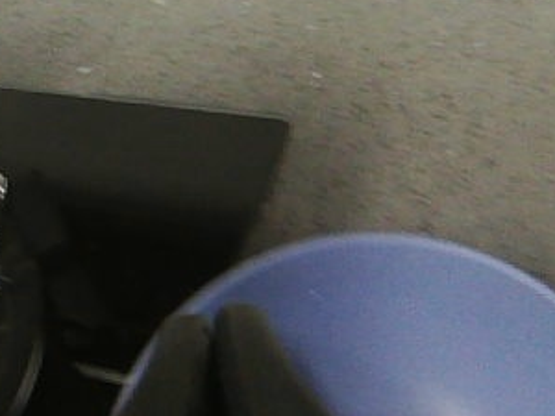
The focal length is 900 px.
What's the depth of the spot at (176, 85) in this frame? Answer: 0.464 metres.
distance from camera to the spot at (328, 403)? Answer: 0.321 metres.
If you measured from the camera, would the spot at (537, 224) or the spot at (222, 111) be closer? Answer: The spot at (537, 224).
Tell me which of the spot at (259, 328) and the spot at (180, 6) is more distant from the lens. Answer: The spot at (180, 6).
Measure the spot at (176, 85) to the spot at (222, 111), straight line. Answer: 0.037 metres.
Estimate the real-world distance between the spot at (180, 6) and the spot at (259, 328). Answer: 0.416 metres.
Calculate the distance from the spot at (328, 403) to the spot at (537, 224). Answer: 0.122 metres.
